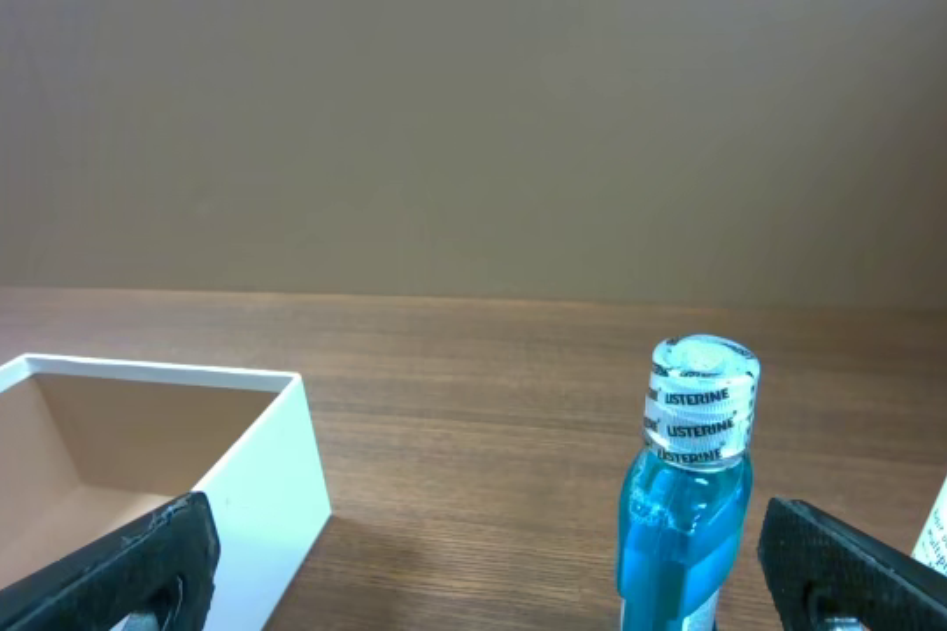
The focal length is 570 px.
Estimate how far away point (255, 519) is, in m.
0.27
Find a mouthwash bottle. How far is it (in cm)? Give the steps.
Location: (670, 524)
Endpoints: (625, 476), (750, 494)
Apparent span = √((750 - 625)² + (494 - 476)²) = 126 px
Physical span ≈ 3.8 cm
Depth = focal length × physical span / apparent span = 570 × 3.8 / 126 = 17.2 cm
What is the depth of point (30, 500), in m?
0.34
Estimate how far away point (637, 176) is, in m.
0.56
